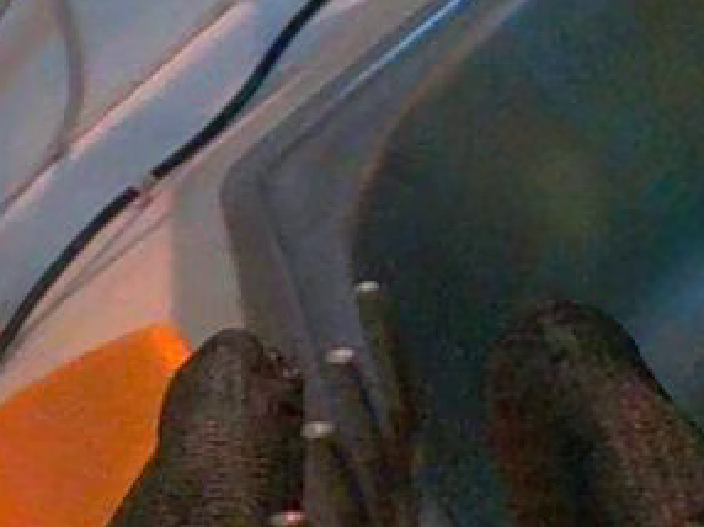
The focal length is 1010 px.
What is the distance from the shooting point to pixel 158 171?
1.503 feet

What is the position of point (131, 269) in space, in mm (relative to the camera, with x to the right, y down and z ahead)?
(-93, 3, 420)

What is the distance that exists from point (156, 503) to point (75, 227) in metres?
0.413

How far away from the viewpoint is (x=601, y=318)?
91mm

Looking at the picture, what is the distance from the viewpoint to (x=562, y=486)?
0.252 ft

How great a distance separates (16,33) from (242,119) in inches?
4.06

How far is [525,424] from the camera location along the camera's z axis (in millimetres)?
86

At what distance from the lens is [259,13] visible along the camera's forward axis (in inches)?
17.63

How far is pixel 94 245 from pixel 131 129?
0.185ft

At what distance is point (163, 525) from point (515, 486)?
0.109 ft

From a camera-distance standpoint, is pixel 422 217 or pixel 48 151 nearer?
pixel 422 217

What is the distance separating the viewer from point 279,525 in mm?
73

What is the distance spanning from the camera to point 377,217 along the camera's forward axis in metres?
0.342

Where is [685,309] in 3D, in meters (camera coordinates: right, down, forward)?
(0.134, 0.019, 0.406)

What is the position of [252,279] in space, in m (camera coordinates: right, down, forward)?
(-0.035, 0.006, 0.348)

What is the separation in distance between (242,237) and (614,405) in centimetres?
30.3

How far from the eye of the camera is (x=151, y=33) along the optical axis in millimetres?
444

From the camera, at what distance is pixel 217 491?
7.3 centimetres

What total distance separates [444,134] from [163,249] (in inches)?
5.03
